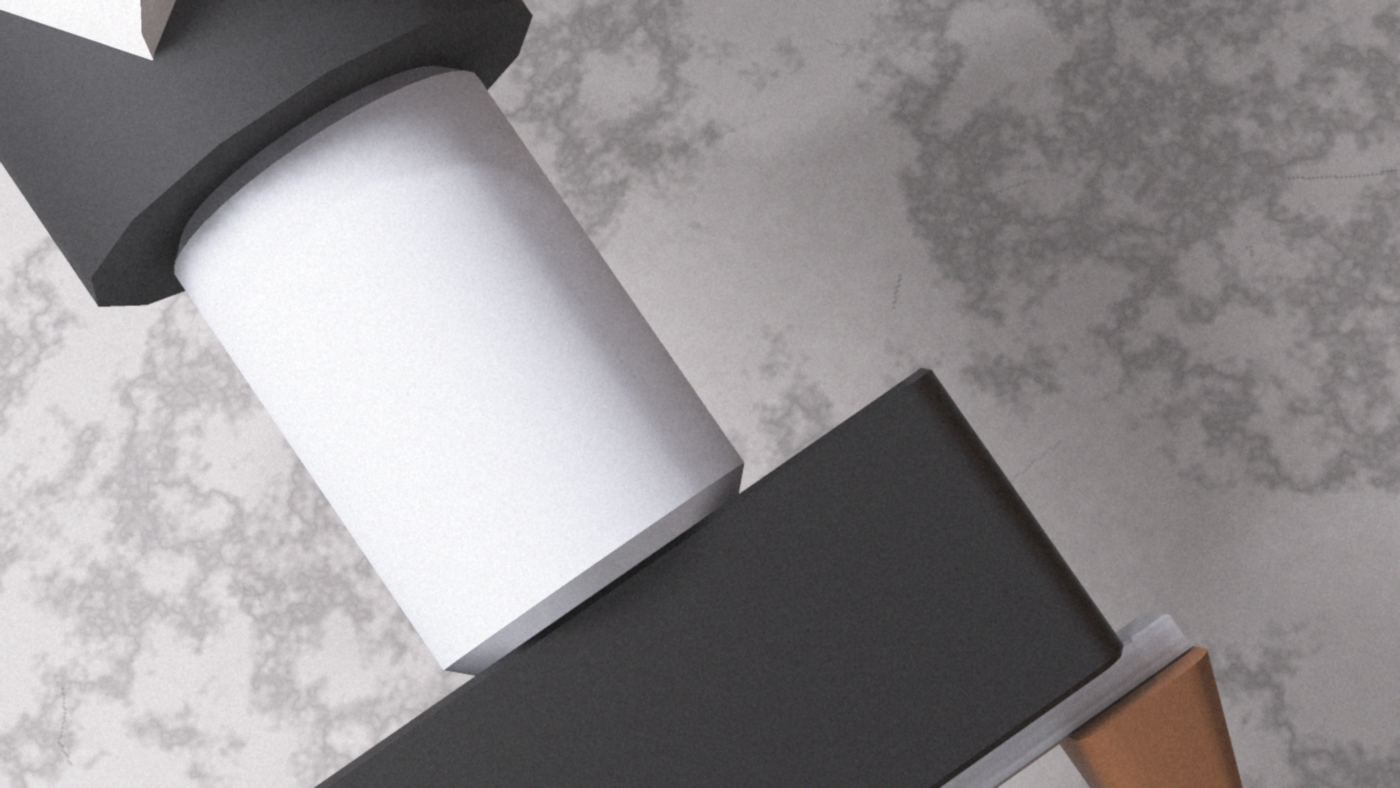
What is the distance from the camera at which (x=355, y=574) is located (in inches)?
17.64

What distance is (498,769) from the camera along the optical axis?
0.895ft

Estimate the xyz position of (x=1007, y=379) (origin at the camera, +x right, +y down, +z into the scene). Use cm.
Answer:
(6.2, -0.3, 43.8)

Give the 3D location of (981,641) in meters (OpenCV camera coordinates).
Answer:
(0.036, 0.031, 0.275)

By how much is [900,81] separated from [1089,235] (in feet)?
0.174

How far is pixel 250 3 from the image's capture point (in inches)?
10.30

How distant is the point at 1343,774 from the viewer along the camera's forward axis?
404 millimetres

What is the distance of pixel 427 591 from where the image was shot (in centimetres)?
27.6

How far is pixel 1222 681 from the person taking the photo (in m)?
0.412

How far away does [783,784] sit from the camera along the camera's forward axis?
273mm

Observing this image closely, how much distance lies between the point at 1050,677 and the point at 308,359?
10.2 centimetres

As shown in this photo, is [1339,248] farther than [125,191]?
Yes

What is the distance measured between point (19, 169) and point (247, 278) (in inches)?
1.31

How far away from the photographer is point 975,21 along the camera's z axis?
46.3 cm

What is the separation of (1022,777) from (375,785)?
175 mm

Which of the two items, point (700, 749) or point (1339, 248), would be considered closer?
point (700, 749)

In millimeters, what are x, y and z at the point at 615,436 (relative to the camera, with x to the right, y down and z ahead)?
(-11, 5, 272)

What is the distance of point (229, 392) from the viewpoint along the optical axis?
0.466m

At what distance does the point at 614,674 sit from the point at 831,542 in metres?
0.032

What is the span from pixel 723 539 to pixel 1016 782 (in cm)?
15.9
